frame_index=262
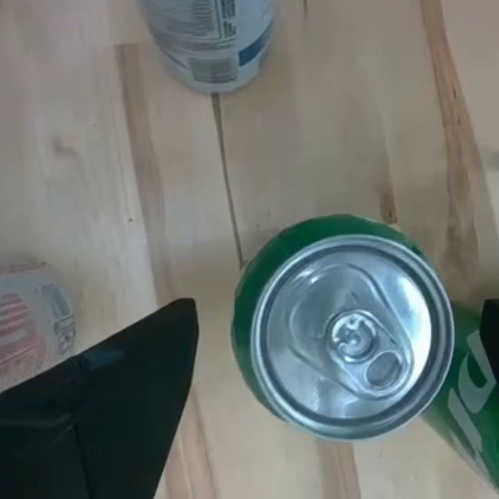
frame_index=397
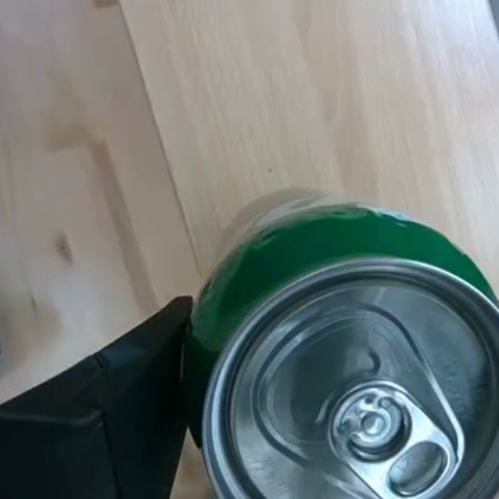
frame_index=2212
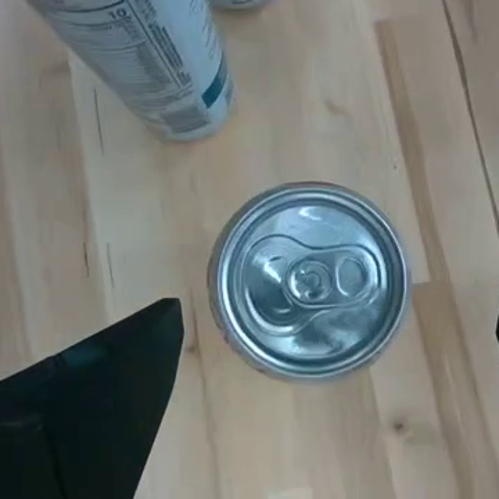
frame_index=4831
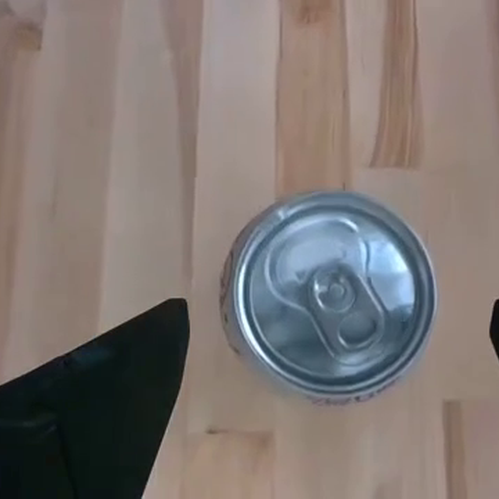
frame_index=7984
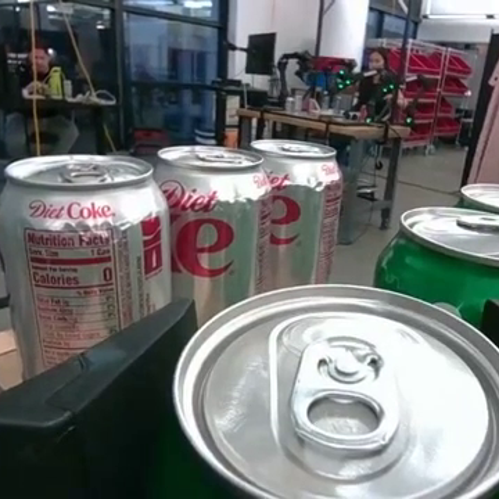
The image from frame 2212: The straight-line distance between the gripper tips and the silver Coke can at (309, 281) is 22 mm.
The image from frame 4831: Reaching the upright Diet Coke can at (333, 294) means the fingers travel 4 mm to the left, 2 mm up and 11 mm forward.
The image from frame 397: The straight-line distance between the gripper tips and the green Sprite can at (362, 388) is 41 mm.
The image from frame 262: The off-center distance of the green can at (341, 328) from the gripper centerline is 2 mm to the left.
